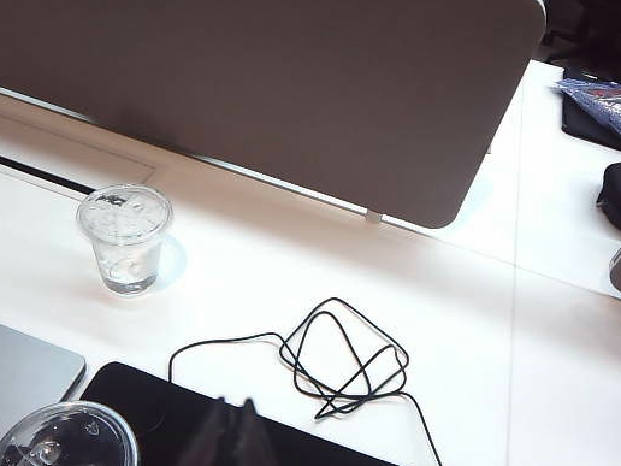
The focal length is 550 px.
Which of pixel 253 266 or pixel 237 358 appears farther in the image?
pixel 253 266

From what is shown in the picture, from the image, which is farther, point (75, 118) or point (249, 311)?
point (75, 118)

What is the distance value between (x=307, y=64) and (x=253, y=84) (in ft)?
0.271

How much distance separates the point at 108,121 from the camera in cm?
81.5

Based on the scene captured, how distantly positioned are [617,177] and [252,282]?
0.598m

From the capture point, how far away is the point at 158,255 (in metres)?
0.609

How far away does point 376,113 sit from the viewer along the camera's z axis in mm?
651

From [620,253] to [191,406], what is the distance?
54.6 centimetres

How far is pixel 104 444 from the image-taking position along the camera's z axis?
1.239 feet

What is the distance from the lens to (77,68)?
758mm

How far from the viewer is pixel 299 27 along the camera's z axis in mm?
604

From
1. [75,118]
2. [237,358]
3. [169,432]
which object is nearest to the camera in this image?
[169,432]

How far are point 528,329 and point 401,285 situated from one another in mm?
160

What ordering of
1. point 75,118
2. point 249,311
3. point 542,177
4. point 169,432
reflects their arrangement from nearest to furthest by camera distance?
point 169,432 < point 249,311 < point 75,118 < point 542,177

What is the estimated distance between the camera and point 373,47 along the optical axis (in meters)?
0.593

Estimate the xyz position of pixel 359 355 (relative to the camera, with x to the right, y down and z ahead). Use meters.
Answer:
(0.054, 0.136, 0.618)

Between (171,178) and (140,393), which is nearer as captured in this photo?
(140,393)

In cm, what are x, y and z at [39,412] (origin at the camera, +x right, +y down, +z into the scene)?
(-19.1, 12.6, 38.5)

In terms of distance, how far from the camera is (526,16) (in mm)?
525

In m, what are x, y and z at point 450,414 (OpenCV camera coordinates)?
(0.145, 0.188, 0.586)

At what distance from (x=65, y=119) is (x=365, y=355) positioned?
589mm

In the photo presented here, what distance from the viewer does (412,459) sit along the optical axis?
0.544 metres

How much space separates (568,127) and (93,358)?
36.63 inches
